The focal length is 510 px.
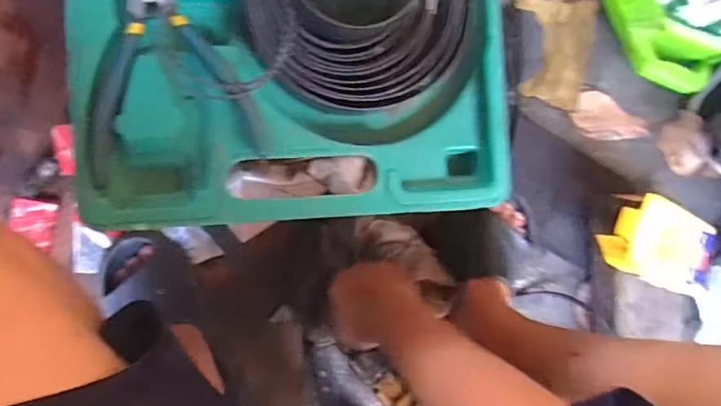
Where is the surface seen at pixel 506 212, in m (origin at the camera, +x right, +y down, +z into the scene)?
(0.176, 0.010, 0.682)

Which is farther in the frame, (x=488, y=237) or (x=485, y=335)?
(x=488, y=237)

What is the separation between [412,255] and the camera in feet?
2.016

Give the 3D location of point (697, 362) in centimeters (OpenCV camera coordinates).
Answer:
(22.9, 10.8, 40.6)

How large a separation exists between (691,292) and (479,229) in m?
0.281

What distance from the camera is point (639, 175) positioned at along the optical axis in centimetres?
75.5

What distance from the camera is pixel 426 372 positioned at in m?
0.403

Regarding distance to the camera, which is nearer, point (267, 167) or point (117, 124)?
point (117, 124)

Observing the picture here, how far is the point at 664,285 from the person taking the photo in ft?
2.251

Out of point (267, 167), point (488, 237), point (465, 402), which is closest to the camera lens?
point (465, 402)

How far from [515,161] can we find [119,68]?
0.553 meters

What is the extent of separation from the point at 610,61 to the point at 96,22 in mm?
637

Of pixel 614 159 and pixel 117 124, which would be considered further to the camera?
pixel 614 159

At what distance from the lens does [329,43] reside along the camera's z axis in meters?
0.301

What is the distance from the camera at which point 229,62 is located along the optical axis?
291mm

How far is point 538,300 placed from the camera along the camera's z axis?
0.732 m

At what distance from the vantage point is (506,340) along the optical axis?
0.539 metres

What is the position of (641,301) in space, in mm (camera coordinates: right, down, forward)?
(337, 117, 703)

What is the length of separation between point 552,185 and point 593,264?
0.114 m

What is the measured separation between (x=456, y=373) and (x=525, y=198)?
0.384 m

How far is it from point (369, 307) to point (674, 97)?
1.607ft

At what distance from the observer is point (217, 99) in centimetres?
29.1

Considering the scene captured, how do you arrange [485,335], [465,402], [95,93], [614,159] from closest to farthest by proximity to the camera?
[95,93] < [465,402] < [485,335] < [614,159]
